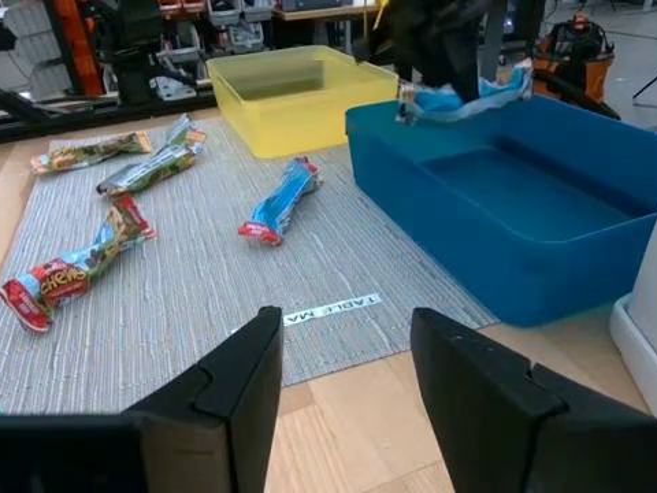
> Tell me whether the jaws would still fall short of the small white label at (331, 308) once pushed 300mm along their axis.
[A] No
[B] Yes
[A] No
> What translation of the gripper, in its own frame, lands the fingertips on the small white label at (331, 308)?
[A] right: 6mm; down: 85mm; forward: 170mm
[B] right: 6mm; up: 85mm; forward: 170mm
[A] right: 6mm; down: 85mm; forward: 170mm
